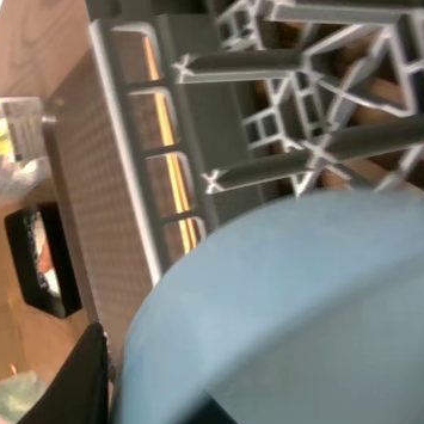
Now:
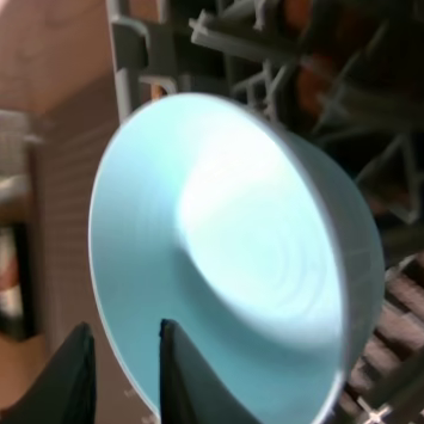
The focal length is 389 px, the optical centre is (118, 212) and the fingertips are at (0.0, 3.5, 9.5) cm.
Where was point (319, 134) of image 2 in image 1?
[304, 48]
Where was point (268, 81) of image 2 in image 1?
[248, 6]
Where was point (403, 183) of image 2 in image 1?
[393, 79]
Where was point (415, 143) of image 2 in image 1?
[400, 34]
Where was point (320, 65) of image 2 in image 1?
out of view
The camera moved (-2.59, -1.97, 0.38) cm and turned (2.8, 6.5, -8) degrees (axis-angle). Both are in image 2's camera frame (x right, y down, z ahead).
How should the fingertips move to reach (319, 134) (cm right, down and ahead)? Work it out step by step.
Same point in image 1: (304, 48)
Lens distortion: small
Without the rotation = (304, 48) rotated by (-2.8, -6.5, 8) degrees = (268, 100)
Shift in x = 268 - 319 = -51 px
Pixels from centre = 268 - 118 = 150 px
Depth = (focal length * move right - pixels from centre * move ahead) / shift = (389 * (-2.59) - 150 * 0.38) / (-51) = (-1007.51 - 57) / (-51) = -1064.51 / (-51) = 20.9 cm
Right of the camera = (x - centre x) * depth / focal length = (319 - 118) * 20.9 / 389 = 10.8 cm
Down from the camera = (y - centre y) * depth / focal length = (134 - 212) * 20.9 / 389 = -4.2 cm
From the fingertips = (right, down, depth) - fingertips = (10.8, -4.2, 20.9) - (0.0, 3.5, 9.5) = (10.8, -7.7, 11.4) cm
Between the fingers? no
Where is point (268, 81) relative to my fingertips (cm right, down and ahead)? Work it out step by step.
Same point in image 1: (248, 6)
Lens distortion: small
Without the rotation = (248, 6) rotated by (-2.8, -6.5, 8) degrees = (223, 52)
Shift in x = 223 - 268 = -45 px
Pixels from centre = 223 - 118 = 105 px
Depth = (focal length * move right - pixels from centre * move ahead) / shift = (389 * (-2.59) - 105 * 0.38) / (-45) = (-1007.51 - 39.9) / (-45) = -1047.41 / (-45) = 23.3 cm
Right of the camera = (x - centre x) * depth / focal length = (268 - 118) * 23.3 / 389 = 9.0 cm
Down from the camera = (y - centre y) * depth / focal length = (81 - 212) * 23.3 / 389 = -7.8 cm
From the fingertips = (right, down, depth) - fingertips = (9.0, -7.8, 23.3) - (0.0, 3.5, 9.5) = (9.0, -11.3, 13.8) cm
Between the fingers? no
